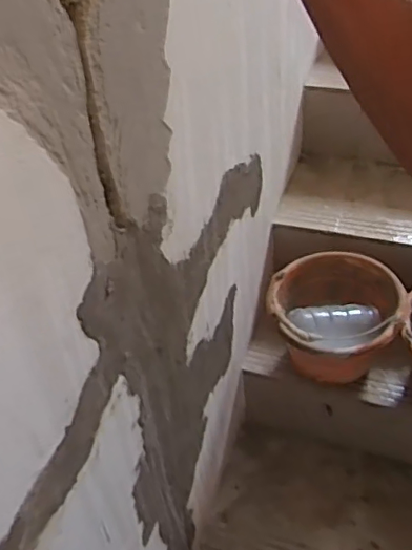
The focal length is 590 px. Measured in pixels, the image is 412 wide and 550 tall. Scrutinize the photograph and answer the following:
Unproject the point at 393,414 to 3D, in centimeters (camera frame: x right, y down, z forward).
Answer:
(34.4, 25.5, 107.6)

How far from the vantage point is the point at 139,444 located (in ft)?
2.371

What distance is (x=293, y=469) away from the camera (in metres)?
1.128

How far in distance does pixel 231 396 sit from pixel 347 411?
0.222m

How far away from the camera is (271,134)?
107.3cm

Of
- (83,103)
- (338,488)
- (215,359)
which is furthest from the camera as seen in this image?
(338,488)

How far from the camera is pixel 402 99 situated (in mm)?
324

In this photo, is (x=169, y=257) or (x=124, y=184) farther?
(x=169, y=257)

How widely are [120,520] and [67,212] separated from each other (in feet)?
1.376

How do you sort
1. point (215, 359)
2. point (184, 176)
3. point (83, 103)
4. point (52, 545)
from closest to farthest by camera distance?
point (83, 103) → point (52, 545) → point (184, 176) → point (215, 359)

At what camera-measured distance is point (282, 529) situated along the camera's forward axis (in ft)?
3.484

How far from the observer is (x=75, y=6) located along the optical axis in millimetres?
444

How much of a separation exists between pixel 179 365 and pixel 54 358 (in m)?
0.331

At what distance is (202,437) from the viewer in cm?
98.2

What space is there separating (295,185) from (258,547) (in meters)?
0.723

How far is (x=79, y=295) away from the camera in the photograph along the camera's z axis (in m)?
0.521

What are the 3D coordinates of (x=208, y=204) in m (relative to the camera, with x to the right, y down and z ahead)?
(0.004, -0.098, 0.807)

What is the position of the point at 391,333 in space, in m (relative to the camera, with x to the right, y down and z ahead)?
(0.314, 0.099, 0.994)

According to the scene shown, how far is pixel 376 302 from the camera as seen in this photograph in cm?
107.9

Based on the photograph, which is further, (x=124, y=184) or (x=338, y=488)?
(x=338, y=488)

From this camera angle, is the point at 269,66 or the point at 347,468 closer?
the point at 269,66

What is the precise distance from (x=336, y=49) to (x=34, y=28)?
206 mm

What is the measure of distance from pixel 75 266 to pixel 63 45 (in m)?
0.179
